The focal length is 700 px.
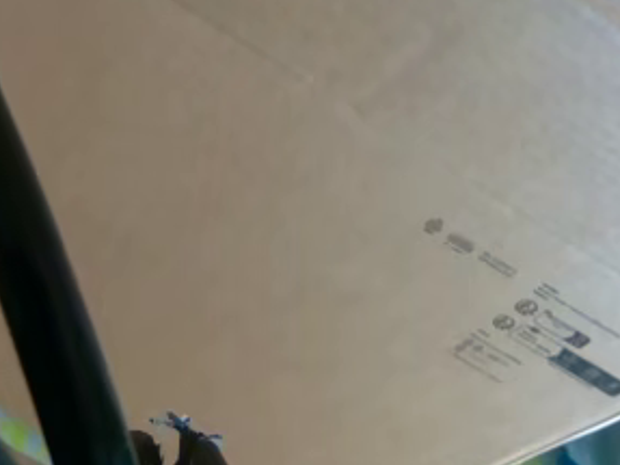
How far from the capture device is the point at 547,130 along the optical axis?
45.9 cm

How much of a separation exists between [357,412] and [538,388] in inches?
6.50

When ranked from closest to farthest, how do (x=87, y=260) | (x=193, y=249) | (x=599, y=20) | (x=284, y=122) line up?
(x=599, y=20)
(x=284, y=122)
(x=193, y=249)
(x=87, y=260)

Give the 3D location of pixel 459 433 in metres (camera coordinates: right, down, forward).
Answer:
(0.133, 0.185, 0.688)

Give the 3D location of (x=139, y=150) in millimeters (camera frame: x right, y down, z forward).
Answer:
(-133, -64, 531)

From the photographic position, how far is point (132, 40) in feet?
1.53

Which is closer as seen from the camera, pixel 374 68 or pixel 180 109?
pixel 374 68

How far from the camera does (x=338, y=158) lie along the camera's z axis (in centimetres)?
50.2

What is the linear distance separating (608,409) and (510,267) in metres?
0.17

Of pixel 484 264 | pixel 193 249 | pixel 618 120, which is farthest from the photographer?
pixel 193 249

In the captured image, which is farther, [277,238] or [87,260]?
[87,260]

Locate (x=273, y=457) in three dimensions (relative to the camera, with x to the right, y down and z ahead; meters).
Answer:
(-0.043, 0.248, 0.785)

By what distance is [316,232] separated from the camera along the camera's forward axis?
1.819 ft

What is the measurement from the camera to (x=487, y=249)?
21.00 inches

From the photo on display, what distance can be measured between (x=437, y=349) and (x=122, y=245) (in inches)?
11.11

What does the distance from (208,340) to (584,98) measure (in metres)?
0.39

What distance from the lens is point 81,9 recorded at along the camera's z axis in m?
0.46

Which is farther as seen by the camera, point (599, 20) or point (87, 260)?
point (87, 260)

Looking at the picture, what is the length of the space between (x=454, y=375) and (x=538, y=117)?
0.862 feet

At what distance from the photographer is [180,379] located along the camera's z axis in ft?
2.38

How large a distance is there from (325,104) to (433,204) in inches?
4.17

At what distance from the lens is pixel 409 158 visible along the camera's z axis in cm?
49.2

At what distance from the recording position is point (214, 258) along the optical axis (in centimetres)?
59.5
